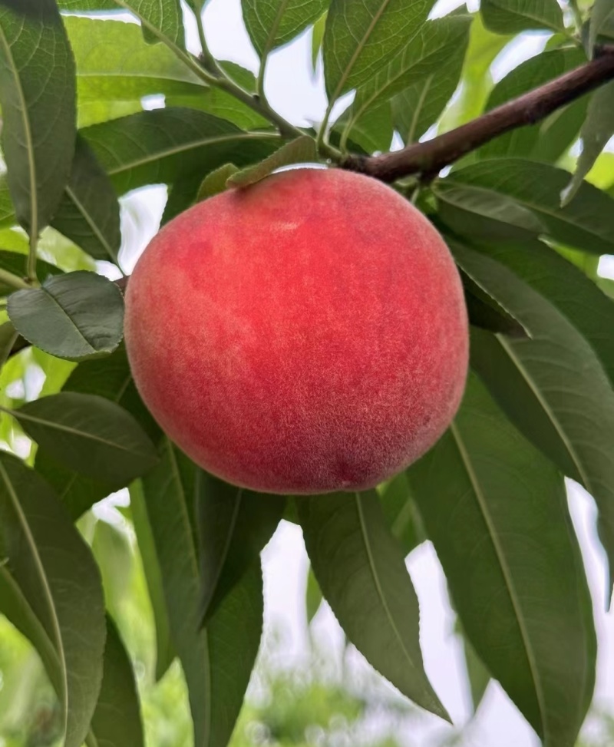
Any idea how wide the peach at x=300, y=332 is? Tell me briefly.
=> Roughly 7.3 cm.
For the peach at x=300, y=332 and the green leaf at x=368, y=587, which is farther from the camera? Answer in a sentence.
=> It would be the green leaf.
